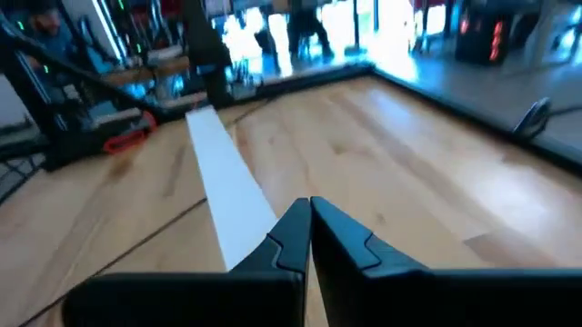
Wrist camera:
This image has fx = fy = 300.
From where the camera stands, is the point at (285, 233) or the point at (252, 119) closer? That would be the point at (285, 233).
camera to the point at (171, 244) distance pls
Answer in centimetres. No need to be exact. About 32 centimeters.
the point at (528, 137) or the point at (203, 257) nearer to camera It's the point at (203, 257).
